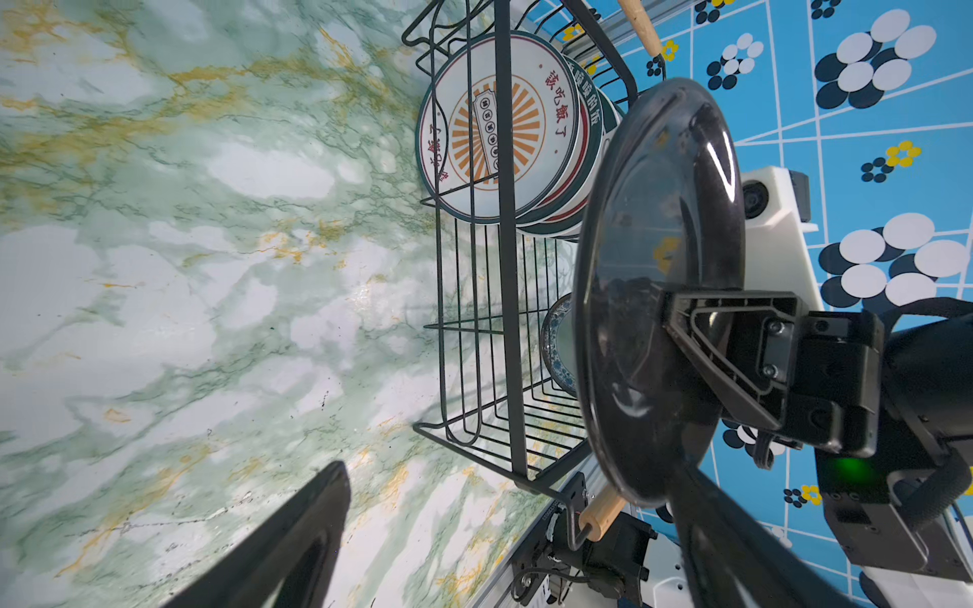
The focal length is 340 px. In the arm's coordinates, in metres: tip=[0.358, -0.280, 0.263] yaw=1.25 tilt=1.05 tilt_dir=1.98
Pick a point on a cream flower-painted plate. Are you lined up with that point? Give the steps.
Cream flower-painted plate: at (457, 159)
Going straight down, the gripper lands at: (234, 394)
Offset right in the picture ~ 0.167 m
Offset up in the picture ~ 0.219 m
Picture right, in the arm's axes = (cos(yaw), sin(yaw)) = (cos(1.25), sin(1.25)) = (0.315, 0.949)
Picture up, in the arm's axes = (-sin(yaw), cos(yaw)) = (-0.949, 0.315)
Move = offset right * picture right + offset up * picture up = 0.167 * (0.315, 0.949) + 0.219 * (-0.949, 0.315) = (-0.155, 0.227) m
Goal = tip + move = (0.358, -0.280) + (-0.155, 0.227) = (0.203, -0.053) m
Distance to move = sqrt((-0.155)**2 + 0.227**2) = 0.275 m
Lined up (within 0.02 m)? 0.275 >= 0.02, so no
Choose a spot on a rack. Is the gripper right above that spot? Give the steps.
Rack: at (488, 404)
Going straight down, the gripper lands at: (234, 394)
Offset right in the picture ~ 0.276 m
Offset up in the picture ~ -0.043 m
Picture right, in the arm's axes = (cos(yaw), sin(yaw)) = (cos(1.25), sin(1.25)) = (0.315, 0.949)
Picture up, in the arm's axes = (-sin(yaw), cos(yaw)) = (-0.949, 0.315)
Move = offset right * picture right + offset up * picture up = 0.276 * (0.315, 0.949) + (-0.043) * (-0.949, 0.315) = (0.128, 0.248) m
Goal = tip + move = (0.358, -0.280) + (0.128, 0.248) = (0.486, -0.032) m
Distance to move = sqrt(0.128**2 + 0.248**2) = 0.279 m
Lined up (within 0.02 m)? 0.279 >= 0.02, so no
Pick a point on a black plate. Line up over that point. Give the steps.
Black plate: at (690, 174)
Going straight down, the gripper lands at: (234, 394)
Offset right in the picture ~ 0.100 m
Offset up in the picture ~ 0.110 m
Picture right, in the arm's axes = (cos(yaw), sin(yaw)) = (cos(1.25), sin(1.25)) = (0.315, 0.949)
Picture up, in the arm's axes = (-sin(yaw), cos(yaw)) = (-0.949, 0.315)
Move = offset right * picture right + offset up * picture up = 0.100 * (0.315, 0.949) + 0.110 * (-0.949, 0.315) = (-0.073, 0.130) m
Goal = tip + move = (0.358, -0.280) + (-0.073, 0.130) = (0.285, -0.150) m
Distance to move = sqrt((-0.073)**2 + 0.130**2) = 0.149 m
Lined up before moving (within 0.02 m)? 0.149 >= 0.02, so no
